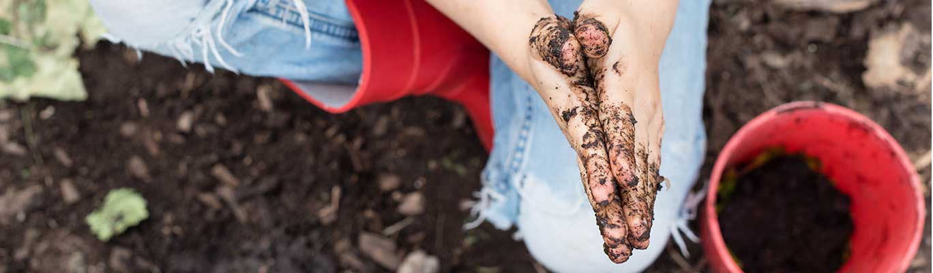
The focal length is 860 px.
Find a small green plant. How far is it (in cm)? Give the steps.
Position in the image: (118, 213)
Edges: (91, 230), (142, 197)
Size in pixels = sqrt((142 - 91)^2 + (230 - 197)^2) = 61 px
Physical size ≈ 4.9 cm
Distance = focal length * physical size / size in pixels = 860 * 4.9 / 61 = 69.1 cm
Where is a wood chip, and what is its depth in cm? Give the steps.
Position in the image: (889, 58)
Edges: (880, 87), (901, 24)
Size in pixels = sqrt((901 - 880)^2 + (87 - 24)^2) = 66 px
Physical size ≈ 5.3 cm
Distance = focal length * physical size / size in pixels = 860 * 5.3 / 66 = 69.1 cm
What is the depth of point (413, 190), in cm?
72.0
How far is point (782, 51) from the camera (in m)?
0.718
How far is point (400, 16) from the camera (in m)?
0.536
